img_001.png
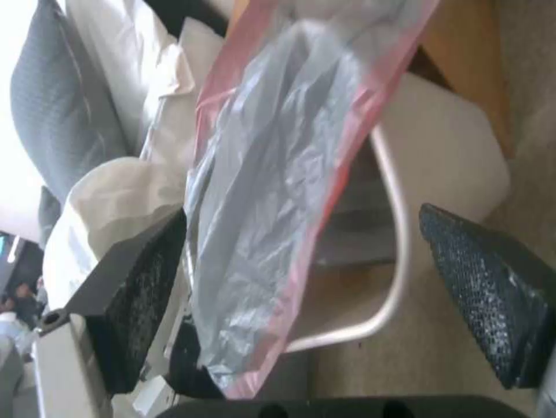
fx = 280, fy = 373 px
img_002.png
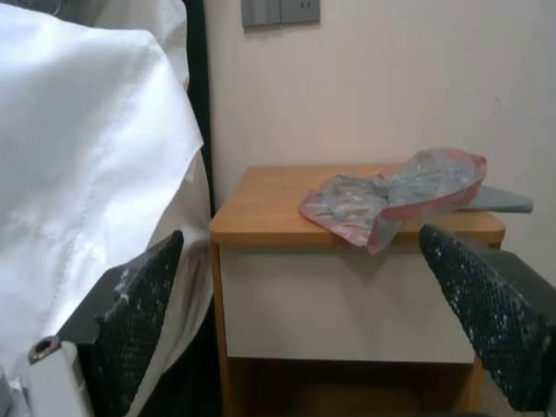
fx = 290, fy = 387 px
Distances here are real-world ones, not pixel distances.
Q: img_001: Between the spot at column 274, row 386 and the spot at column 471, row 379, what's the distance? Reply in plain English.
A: Close to 37.2 cm.
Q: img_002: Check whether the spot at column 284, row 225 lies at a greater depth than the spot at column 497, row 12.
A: No
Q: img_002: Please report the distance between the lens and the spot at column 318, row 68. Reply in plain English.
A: The depth is 66.5 cm.
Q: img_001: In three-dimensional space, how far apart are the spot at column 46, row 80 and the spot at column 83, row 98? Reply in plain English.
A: The distance is about 7.3 cm.
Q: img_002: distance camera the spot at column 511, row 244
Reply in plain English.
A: 72.7 cm.
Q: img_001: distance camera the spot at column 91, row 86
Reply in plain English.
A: It's 65.3 cm away.
